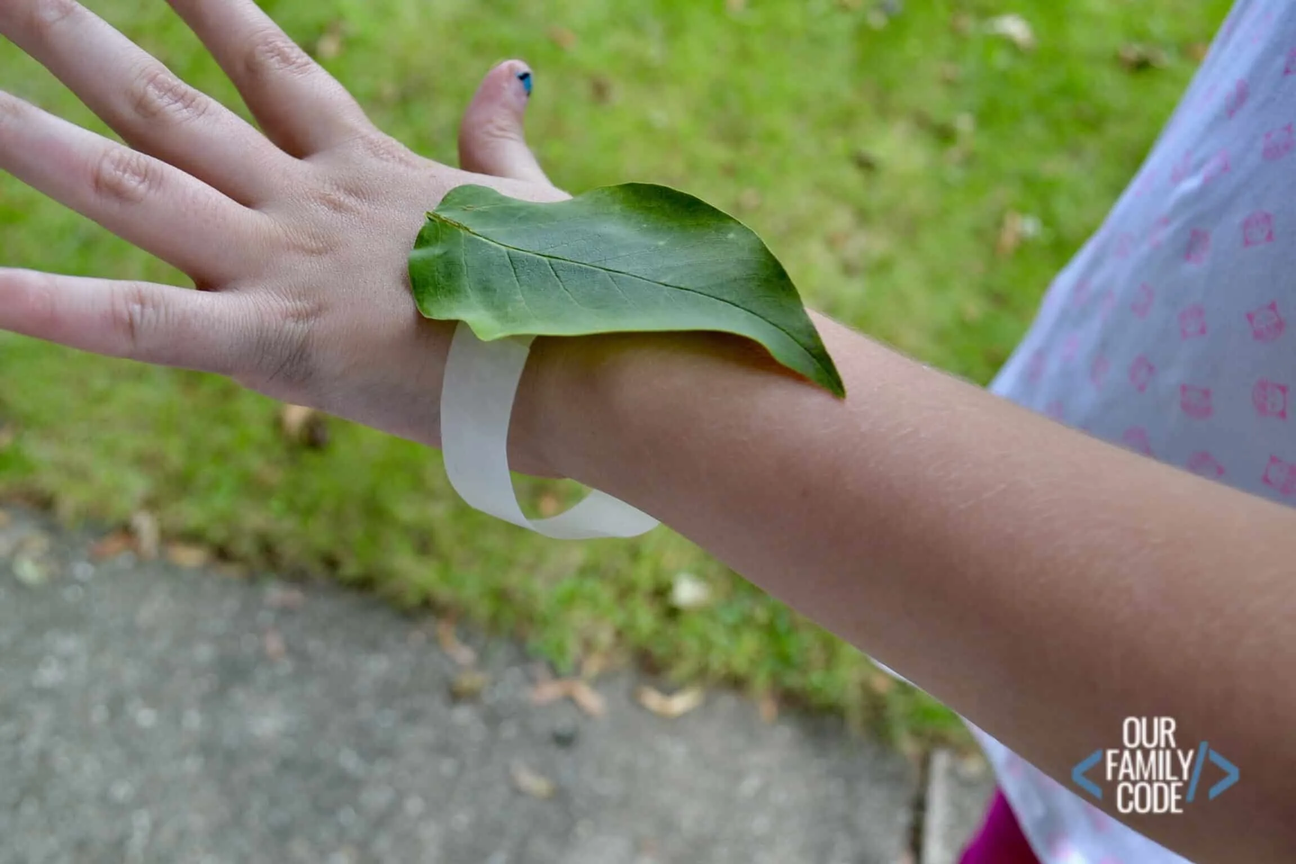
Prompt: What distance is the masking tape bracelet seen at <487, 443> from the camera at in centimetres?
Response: 24

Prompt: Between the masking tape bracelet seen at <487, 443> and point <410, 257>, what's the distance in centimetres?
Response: 4

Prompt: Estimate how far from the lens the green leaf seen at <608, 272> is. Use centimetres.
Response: 23

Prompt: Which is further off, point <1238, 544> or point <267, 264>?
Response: point <267, 264>

